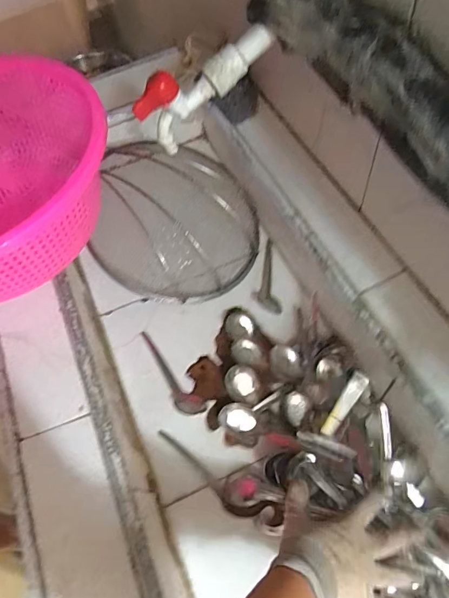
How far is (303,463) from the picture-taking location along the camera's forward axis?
512 millimetres

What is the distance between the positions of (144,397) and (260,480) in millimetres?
199

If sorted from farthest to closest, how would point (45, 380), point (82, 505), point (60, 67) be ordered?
point (60, 67) > point (45, 380) > point (82, 505)

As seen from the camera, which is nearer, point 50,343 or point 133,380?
point 50,343

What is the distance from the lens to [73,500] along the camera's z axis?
44.5cm

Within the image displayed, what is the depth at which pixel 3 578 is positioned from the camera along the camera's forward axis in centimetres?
91.5

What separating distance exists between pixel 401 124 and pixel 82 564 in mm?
487

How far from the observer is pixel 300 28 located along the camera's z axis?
40.4cm

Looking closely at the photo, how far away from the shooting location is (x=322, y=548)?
0.407 meters

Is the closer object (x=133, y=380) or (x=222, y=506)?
(x=222, y=506)

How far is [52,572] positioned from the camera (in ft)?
1.309

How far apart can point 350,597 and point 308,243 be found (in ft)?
1.297

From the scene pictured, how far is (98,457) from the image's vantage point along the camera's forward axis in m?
0.461

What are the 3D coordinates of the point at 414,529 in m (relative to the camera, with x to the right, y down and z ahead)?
(0.207, 0.252, 0.462)

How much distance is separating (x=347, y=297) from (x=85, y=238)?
1.166 feet

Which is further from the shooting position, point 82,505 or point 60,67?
point 60,67

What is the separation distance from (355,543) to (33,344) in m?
0.423

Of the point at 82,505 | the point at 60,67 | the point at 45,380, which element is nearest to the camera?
the point at 82,505

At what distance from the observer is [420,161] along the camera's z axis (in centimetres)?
32.2

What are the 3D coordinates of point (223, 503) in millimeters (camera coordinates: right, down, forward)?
(-2, 250, 516)

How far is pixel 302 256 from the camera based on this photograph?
27.70 inches

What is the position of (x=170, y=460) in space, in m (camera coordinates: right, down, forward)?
(-0.071, 0.212, 0.556)

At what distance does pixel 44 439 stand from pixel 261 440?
0.862 feet
